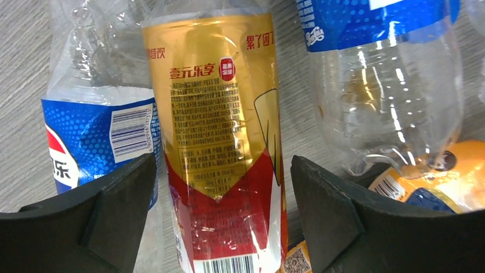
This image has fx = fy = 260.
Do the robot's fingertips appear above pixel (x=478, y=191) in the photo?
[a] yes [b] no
a
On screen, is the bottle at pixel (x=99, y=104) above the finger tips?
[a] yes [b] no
a
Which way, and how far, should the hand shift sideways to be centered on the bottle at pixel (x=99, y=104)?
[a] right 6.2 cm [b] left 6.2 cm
b
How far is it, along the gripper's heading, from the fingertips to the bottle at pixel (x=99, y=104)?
1.4 cm
